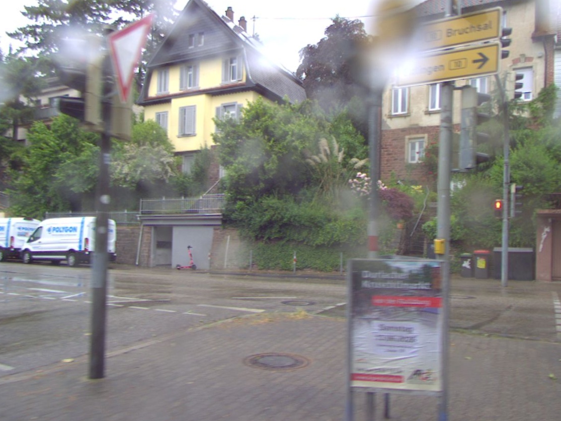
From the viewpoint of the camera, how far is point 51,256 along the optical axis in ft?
82.6

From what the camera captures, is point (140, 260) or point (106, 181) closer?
point (140, 260)

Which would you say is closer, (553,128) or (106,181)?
(553,128)

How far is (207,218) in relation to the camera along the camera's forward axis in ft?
83.9

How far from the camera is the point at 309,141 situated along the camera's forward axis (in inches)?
1109

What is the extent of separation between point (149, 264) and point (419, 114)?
2229 centimetres

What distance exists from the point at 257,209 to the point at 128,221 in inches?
354

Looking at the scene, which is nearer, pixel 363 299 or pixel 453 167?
pixel 363 299

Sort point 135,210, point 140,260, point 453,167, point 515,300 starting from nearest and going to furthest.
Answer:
point 453,167 < point 515,300 < point 140,260 < point 135,210

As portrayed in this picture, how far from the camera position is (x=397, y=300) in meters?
3.43

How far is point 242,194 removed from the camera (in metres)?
24.9

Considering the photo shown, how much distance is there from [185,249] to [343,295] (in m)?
23.6

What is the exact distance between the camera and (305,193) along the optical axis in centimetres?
2503

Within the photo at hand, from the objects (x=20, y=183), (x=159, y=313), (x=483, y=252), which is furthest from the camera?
(x=20, y=183)

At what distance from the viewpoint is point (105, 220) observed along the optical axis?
25087 mm

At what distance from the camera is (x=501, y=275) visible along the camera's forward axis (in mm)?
17404

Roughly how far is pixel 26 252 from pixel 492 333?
25271 mm

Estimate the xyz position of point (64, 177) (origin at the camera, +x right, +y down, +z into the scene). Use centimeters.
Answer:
(-1360, -201, 3068)

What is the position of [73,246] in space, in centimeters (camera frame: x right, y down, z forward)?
(-1032, 170, 2413)

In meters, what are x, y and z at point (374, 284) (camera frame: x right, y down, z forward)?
(0.64, 0.49, 3.43)

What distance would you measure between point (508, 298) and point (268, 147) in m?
15.6

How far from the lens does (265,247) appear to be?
23755mm

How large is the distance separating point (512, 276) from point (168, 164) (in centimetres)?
1956
